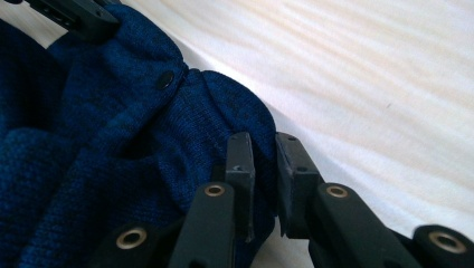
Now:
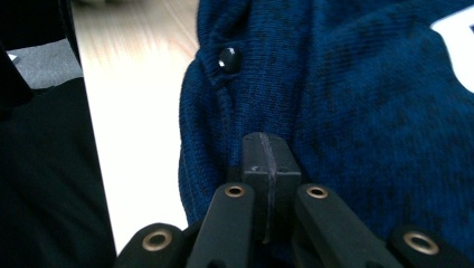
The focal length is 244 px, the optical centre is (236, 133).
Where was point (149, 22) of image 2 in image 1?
out of view
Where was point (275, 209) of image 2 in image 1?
moved
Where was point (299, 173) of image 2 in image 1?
on the gripper
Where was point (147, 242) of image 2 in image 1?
on the gripper
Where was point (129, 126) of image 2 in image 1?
out of view
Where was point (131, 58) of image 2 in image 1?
out of view
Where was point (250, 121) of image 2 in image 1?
moved
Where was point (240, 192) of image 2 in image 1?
on the gripper
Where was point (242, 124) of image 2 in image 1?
moved
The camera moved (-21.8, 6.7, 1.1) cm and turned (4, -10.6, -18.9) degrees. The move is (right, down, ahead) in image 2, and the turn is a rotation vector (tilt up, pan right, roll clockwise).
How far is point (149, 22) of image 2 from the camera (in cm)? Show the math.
Same point in image 1: out of view, so can't triangulate
Estimated depth ≈ 20.7 cm
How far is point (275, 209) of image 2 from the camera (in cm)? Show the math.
Same point in image 1: it moved, so can't triangulate
Estimated depth ≈ 7.8 cm
